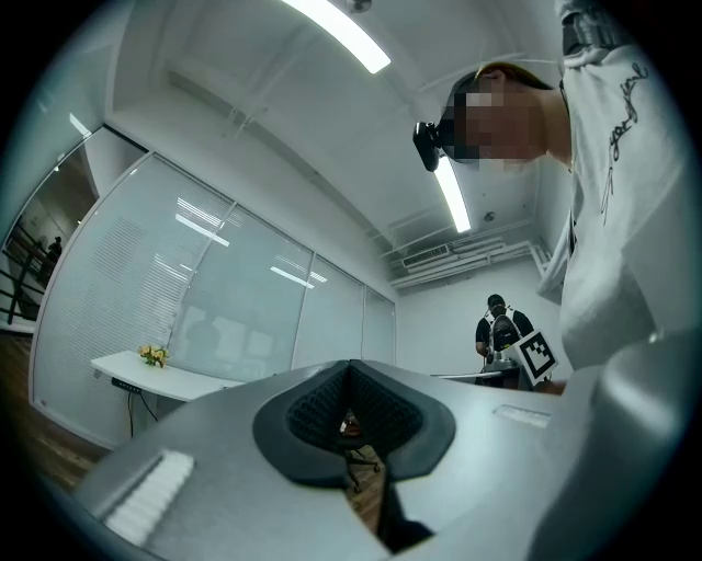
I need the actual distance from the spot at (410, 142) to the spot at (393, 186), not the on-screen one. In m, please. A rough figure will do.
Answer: approx. 0.7 meters
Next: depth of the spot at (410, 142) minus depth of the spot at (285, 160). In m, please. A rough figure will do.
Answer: approx. -0.4 meters
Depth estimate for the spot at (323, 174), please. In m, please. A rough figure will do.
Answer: approx. 2.1 meters
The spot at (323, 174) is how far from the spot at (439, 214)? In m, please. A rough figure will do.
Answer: approx. 2.0 meters
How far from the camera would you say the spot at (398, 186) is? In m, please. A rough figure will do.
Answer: approx. 2.3 meters
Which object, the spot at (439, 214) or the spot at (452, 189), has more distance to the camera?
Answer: the spot at (439, 214)
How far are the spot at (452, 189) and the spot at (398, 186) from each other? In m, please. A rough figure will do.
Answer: approx. 0.9 meters
